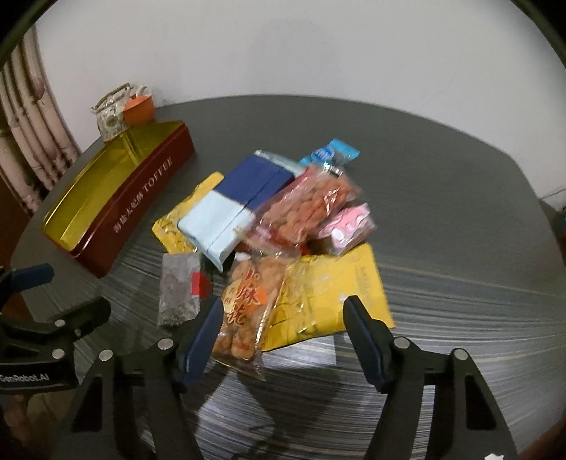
**Report the depth value at the surface at <438, 87>.
(a) 301mm
(b) 635mm
(c) 2820mm
(d) 1338mm**
a

**Report the depth value at the surface at <213, 168>.
(a) 123mm
(b) 268mm**
b

**Report the depth value at the surface at <120, 151>.
(a) 616mm
(b) 316mm
(c) 1199mm
(d) 2333mm**
b

